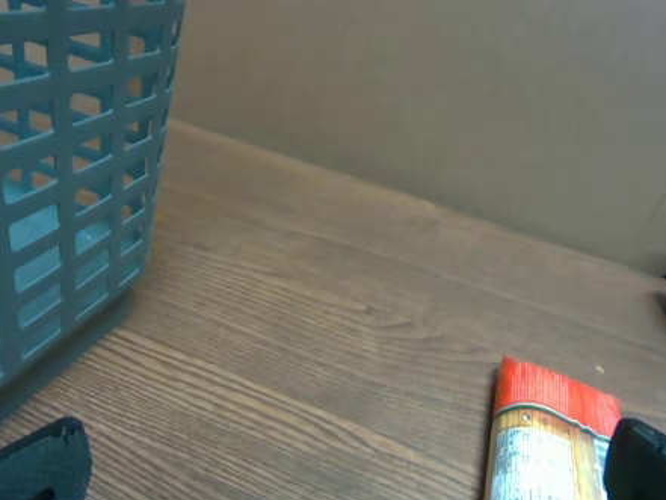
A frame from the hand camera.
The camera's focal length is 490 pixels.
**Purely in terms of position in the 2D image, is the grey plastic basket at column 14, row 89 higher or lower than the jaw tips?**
higher

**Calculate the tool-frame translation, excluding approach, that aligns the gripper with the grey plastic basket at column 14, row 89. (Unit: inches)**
4.5 left; 2.2 up

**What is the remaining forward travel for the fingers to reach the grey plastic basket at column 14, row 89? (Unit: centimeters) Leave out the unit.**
11.1

